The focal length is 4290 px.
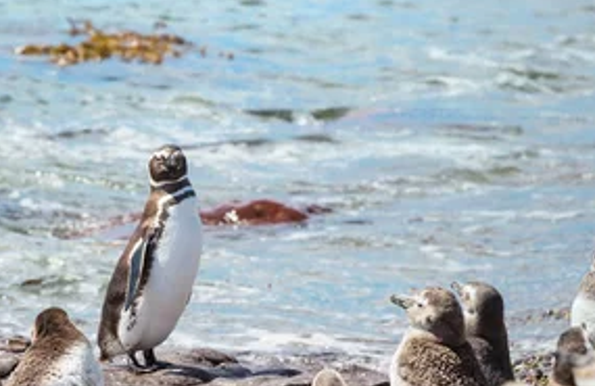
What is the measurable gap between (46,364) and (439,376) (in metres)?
1.70

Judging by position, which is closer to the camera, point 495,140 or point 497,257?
point 497,257

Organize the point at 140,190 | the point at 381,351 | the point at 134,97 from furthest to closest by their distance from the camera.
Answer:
the point at 134,97 → the point at 140,190 → the point at 381,351

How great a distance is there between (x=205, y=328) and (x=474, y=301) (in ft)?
24.8

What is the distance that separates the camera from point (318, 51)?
1996 inches

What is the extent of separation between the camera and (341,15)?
56504 mm

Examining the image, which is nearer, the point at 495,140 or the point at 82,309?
the point at 82,309

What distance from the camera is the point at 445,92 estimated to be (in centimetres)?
4477

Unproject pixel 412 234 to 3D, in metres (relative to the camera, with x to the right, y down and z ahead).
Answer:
(0.82, 0.30, 30.49)

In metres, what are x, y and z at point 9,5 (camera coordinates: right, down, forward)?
(-3.76, -2.45, 55.87)

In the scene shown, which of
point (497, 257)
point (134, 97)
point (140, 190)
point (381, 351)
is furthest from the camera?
point (134, 97)

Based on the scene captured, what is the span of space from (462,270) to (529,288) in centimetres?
133

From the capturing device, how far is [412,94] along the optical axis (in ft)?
146

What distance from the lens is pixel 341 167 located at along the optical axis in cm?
3638

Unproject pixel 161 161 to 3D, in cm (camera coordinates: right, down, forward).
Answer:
(-63, -14, 1982)

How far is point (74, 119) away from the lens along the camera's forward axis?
40.8 meters

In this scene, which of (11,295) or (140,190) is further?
(140,190)

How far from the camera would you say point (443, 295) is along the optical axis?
1558cm

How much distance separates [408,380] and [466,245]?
14.6 meters

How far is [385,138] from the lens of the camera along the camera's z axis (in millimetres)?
39330

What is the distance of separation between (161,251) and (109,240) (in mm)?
10226

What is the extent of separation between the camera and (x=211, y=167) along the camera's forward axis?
120ft

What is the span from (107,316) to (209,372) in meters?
0.99
